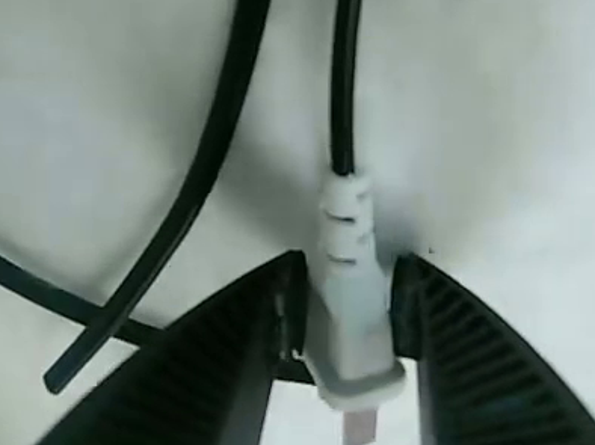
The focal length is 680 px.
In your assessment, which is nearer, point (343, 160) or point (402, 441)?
point (343, 160)

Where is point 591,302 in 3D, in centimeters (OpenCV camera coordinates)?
(5.4, 1.5, 12.3)

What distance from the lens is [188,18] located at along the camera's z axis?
108mm

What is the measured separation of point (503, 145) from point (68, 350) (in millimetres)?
103

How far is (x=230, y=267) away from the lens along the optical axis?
13.7 cm

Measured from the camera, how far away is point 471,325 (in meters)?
0.11

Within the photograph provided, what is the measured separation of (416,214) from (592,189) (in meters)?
0.03

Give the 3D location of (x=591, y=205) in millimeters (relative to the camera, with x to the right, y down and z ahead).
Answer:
(49, -3, 111)

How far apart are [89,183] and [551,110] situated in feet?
0.28

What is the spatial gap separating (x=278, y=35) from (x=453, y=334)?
0.06m

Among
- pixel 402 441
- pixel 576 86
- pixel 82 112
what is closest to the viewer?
pixel 576 86

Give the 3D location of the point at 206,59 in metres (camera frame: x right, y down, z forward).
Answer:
(-0.015, -0.027, 0.111)

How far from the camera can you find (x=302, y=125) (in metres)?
0.12

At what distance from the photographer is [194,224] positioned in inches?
5.18

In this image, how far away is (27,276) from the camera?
0.15 metres

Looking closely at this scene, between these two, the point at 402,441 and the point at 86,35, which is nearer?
the point at 86,35

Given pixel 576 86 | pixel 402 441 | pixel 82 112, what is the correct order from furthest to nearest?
pixel 402 441 → pixel 82 112 → pixel 576 86

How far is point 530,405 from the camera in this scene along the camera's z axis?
9.1 cm

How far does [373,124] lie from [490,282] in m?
0.04

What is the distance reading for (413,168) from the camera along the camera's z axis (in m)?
0.12

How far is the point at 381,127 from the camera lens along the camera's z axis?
0.11 meters

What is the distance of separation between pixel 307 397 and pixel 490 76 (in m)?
0.09
